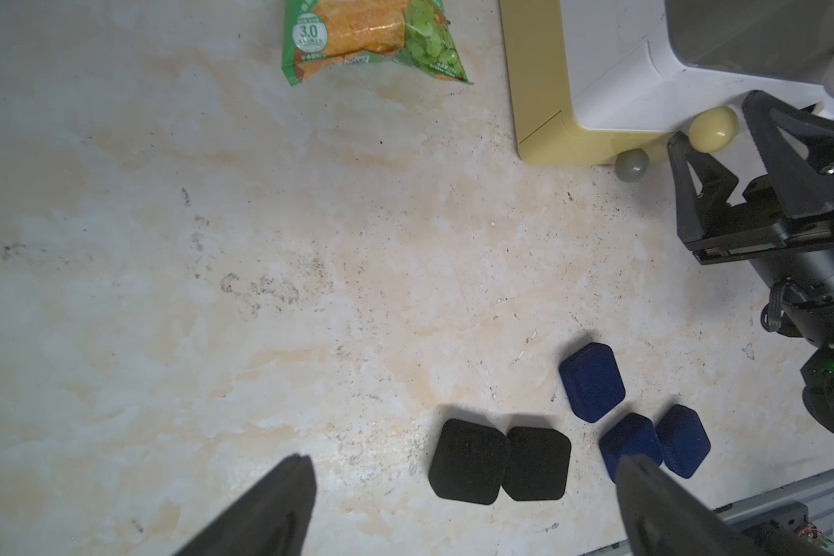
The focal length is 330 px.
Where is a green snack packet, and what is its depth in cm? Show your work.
Location: (363, 14)
Opposite edges: (285, 25), (447, 22)
Apparent span = √((447 − 285)² + (25 − 22)²) = 162 px
Real span ≈ 10.1 cm
Distance from the camera = focal length × real span ÷ apparent span = 330 × 10.1 ÷ 162 = 20.6 cm
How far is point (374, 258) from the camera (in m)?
0.26
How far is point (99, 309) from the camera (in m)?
0.20
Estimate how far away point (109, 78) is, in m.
0.20
